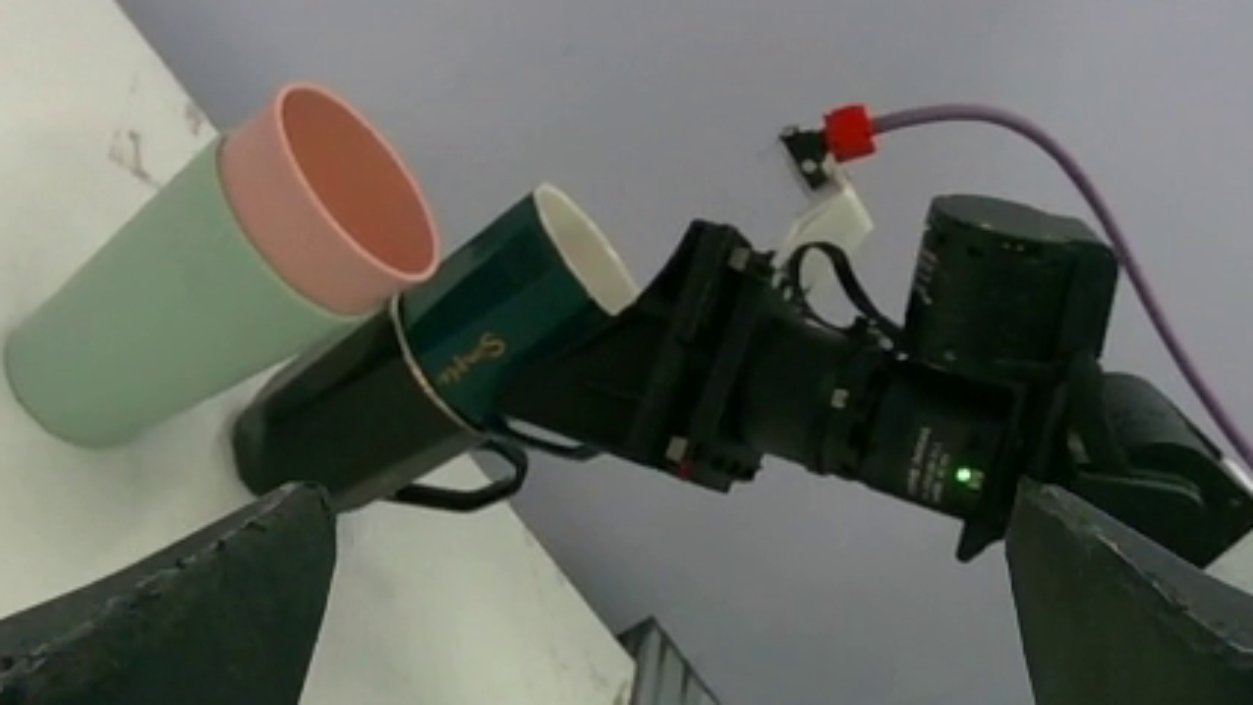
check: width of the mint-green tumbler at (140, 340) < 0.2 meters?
yes

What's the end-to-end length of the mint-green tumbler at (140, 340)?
0.176 meters

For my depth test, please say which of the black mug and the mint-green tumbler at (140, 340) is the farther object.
the black mug

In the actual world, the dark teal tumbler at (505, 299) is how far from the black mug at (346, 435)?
0.105 meters

